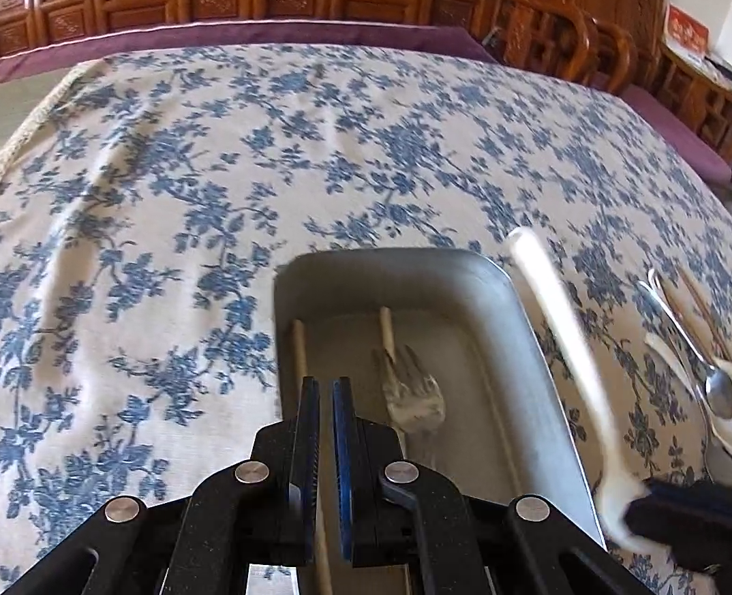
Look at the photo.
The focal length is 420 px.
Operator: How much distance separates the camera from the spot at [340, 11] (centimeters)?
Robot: 100.6 centimeters
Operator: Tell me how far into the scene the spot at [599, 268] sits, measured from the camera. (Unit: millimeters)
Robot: 318 millimeters
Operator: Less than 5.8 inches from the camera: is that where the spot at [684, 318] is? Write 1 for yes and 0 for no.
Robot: 0
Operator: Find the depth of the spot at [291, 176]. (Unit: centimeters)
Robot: 32.2 centimeters
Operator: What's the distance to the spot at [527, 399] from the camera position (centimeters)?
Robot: 19.5 centimeters
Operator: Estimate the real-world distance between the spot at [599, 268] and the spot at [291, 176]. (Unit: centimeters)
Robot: 26.9 centimeters
